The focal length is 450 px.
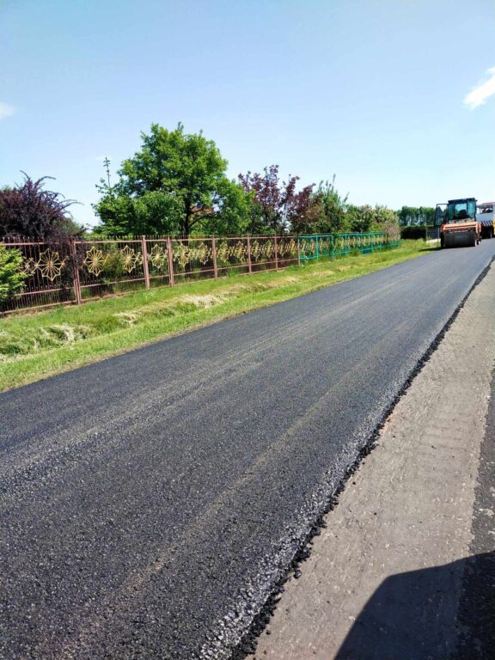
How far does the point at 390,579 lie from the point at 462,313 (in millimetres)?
7531

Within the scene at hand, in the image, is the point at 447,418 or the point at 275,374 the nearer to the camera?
the point at 447,418

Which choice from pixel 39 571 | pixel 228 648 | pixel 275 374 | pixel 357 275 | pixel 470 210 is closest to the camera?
pixel 228 648

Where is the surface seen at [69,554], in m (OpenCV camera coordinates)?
(-0.96, 1.22, 2.43)

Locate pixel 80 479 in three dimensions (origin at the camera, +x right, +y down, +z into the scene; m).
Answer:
(-1.20, 1.08, 3.22)

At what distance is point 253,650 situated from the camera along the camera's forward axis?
1.82 meters

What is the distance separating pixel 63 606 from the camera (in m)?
2.07

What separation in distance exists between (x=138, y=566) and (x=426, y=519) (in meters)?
1.64

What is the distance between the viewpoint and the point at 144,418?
14.1 ft

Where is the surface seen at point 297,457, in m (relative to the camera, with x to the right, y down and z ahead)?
(0.38, 0.96, 3.37)

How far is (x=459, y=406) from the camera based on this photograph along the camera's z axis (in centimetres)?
430

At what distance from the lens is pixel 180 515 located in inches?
107

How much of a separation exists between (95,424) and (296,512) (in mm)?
2340

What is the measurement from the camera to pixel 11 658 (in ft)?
5.99

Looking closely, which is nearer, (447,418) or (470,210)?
(447,418)

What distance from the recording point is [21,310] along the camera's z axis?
11.1m

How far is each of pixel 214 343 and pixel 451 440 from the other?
4.59m

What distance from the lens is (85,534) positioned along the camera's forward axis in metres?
2.58

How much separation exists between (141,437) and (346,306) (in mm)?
7574

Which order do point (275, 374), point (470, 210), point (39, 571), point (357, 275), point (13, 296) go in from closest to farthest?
1. point (39, 571)
2. point (275, 374)
3. point (13, 296)
4. point (357, 275)
5. point (470, 210)

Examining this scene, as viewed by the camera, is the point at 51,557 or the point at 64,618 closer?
the point at 64,618

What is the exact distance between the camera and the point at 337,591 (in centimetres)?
212

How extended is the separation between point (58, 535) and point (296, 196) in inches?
1120
